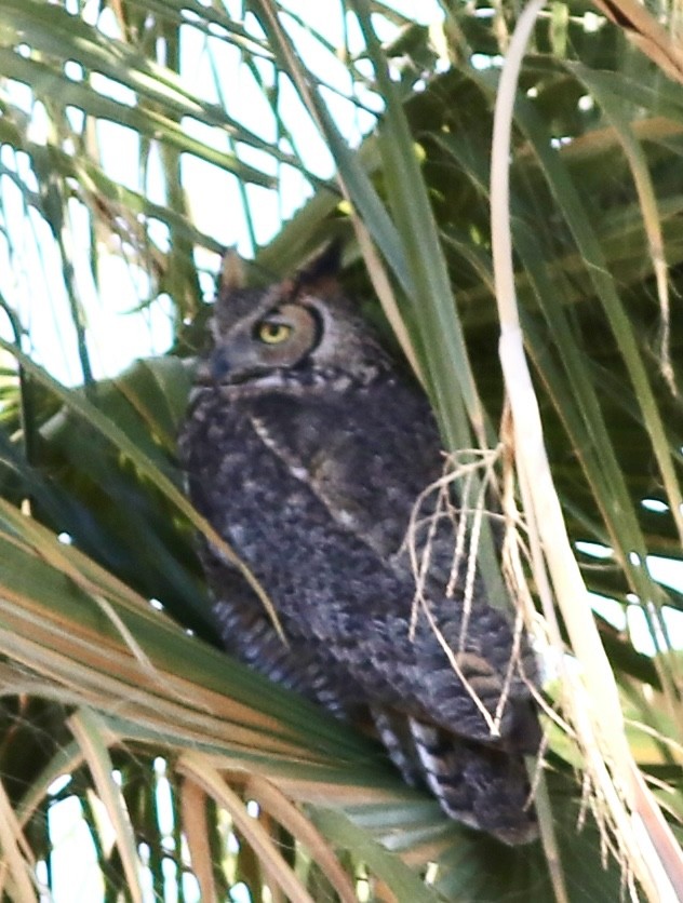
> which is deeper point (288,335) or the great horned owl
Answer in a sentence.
Of point (288,335) and the great horned owl, the one with the larger depth is point (288,335).
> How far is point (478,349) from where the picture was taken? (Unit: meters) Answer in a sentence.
The depth of point (478,349) is 1.70 metres.
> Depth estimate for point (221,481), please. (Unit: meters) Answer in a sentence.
From where the picture was taken, point (221,481) is about 1.75 metres away.
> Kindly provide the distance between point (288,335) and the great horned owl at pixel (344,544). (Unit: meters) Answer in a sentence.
A string stretched from point (288,335) to the great horned owl at pixel (344,544) would measure 0.33 metres.
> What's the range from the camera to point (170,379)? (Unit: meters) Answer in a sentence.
In this image, the depth of point (170,379) is roughly 1.70 metres.
